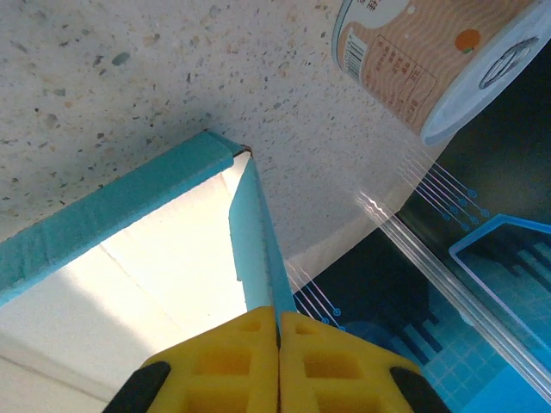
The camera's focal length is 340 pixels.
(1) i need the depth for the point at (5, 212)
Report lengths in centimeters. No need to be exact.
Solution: 12 cm
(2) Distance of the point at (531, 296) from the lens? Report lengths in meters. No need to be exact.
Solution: 0.63 m
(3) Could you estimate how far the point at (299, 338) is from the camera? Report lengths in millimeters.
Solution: 73 mm
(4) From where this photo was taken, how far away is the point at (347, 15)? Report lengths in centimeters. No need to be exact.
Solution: 15 cm
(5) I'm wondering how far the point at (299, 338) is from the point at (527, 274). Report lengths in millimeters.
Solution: 715 mm
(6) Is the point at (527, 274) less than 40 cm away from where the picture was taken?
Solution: no
